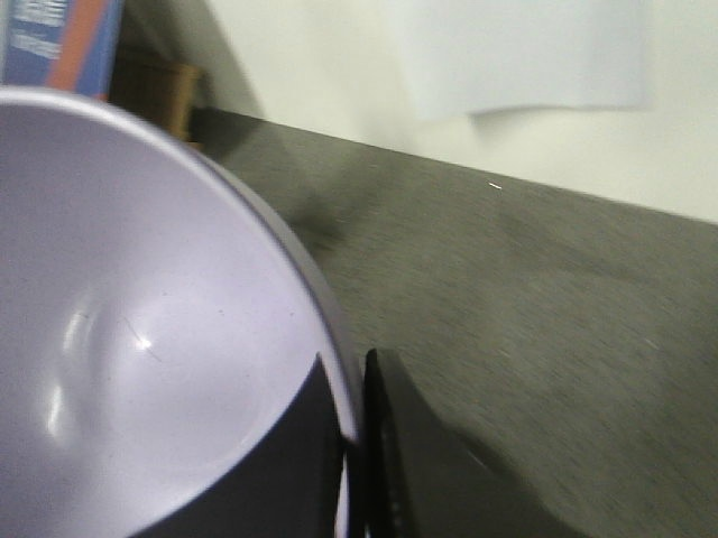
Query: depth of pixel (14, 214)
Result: roughly 5.5 inches
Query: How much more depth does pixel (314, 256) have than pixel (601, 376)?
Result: roughly 8.4 inches
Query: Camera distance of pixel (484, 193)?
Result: roughly 24.6 inches
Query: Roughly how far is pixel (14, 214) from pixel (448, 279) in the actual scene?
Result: roughly 17.7 inches
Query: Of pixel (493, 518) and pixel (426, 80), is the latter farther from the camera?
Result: yes
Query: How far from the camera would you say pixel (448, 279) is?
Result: roughly 21.8 inches
